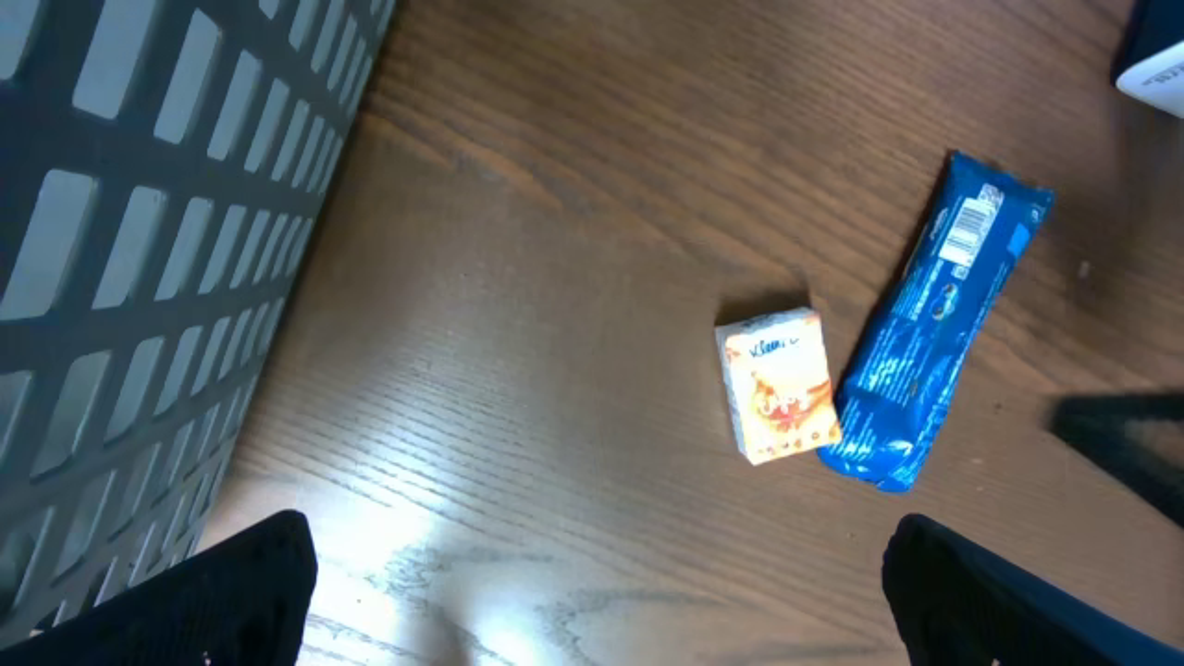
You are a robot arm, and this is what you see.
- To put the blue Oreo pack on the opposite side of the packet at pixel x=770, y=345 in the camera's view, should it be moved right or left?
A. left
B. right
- A. left
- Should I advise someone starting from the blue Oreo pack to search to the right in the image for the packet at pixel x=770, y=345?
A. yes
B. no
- B. no
